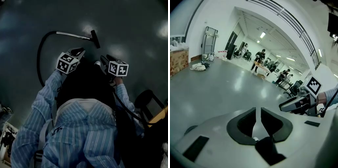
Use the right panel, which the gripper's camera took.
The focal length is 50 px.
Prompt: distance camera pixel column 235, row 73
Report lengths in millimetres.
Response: 1634 millimetres

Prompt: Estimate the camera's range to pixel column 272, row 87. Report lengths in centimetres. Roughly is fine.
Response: 230 centimetres

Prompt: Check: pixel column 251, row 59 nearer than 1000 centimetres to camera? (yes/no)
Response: yes

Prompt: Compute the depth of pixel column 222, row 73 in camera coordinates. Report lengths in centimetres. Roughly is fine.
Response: 128 centimetres

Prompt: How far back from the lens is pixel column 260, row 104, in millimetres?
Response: 1099 millimetres

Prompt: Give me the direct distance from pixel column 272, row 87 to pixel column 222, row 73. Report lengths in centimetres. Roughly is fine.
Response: 209 centimetres

